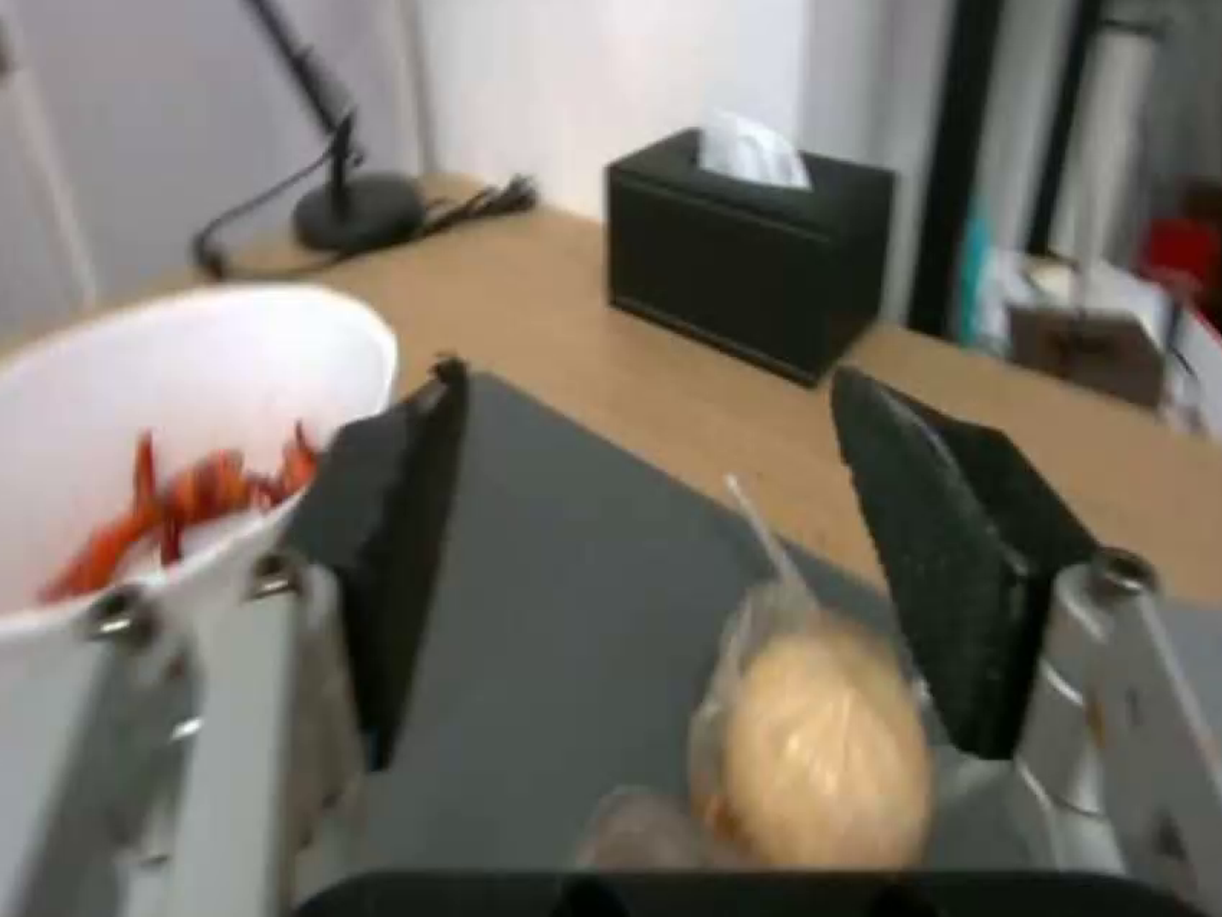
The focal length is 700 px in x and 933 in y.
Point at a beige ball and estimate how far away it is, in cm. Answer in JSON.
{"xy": [826, 757], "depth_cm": 23.5}
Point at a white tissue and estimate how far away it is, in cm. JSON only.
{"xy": [744, 150], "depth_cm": 54.4}
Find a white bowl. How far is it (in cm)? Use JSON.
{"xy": [20, 462], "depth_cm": 36.3}
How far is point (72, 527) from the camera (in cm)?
37.9
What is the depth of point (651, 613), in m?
0.360
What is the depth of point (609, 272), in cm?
59.7
